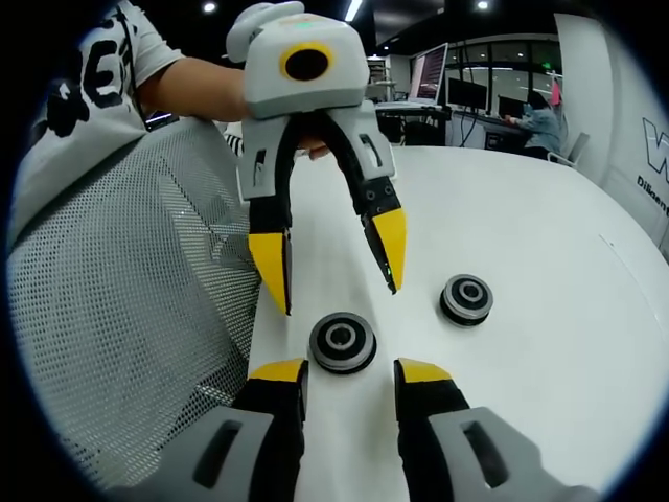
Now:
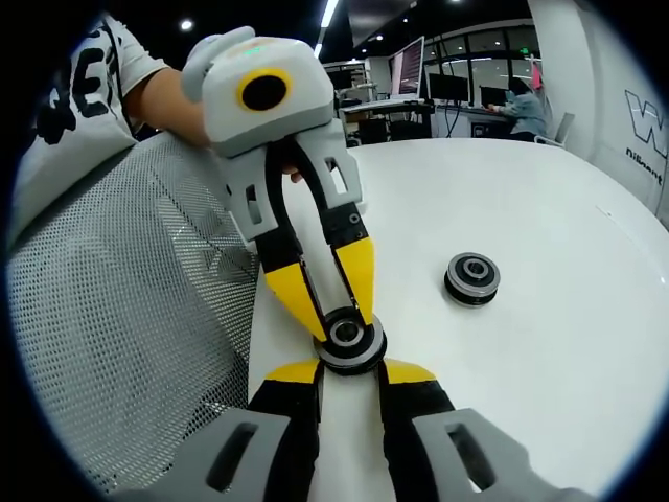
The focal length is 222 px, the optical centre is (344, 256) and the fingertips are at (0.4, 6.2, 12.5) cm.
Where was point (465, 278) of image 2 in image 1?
[460, 300]
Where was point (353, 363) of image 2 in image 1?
[345, 365]
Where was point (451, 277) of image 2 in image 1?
[446, 298]
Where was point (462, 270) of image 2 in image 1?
[458, 292]
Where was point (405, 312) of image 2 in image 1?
[403, 324]
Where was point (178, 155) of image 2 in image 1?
[190, 144]
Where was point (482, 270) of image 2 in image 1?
[476, 293]
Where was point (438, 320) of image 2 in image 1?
[432, 335]
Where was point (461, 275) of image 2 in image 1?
[456, 297]
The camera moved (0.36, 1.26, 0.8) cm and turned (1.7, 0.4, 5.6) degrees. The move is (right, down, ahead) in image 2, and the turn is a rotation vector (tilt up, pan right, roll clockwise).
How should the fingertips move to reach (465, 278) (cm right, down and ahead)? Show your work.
In image 1: (460, 300)
Lens distortion: significant, but it mostly cancels in the depth
With the camera's turn undone = (460, 300) rotated by (-1.7, -0.4, -5.6) degrees = (463, 295)
Shift in y = 295 − 278 = 17 px
Pixels from centre = 295 − 256 = 39 px
Depth = (focal length × move down − pixels from centre × move ahead) ÷ shift = (222 × 1.26 − 39 × 0.8) ÷ 17 = (279.72 − 31.2) ÷ 17 = 248.52 ÷ 17 = 14.6 cm
Right of the camera ≈ 8.9 cm
Down from the camera ≈ 1.6 cm
From the fingertips = (right, down, depth) − fingertips = (8.9, 1.6, 14.6) − (0.4, 6.2, 12.5) = (8.5, -4.6, 2.1) cm
Is that point where the fingertips would close? no
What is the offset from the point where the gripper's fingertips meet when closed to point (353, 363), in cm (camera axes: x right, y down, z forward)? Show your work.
In image 1: (345, 365)
Lens distortion: too large to triangulate
Depth ≈ 11.1 cm
Right of the camera ≈ 0.5 cm
Down from the camera ≈ 5.8 cm
From the fingertips = (right, down, depth) − fingertips = (0.5, 5.8, 11.1) − (0.4, 6.2, 12.5) = (0.1, -0.4, -1.4) cm
Is that point where the fingertips would close? yes
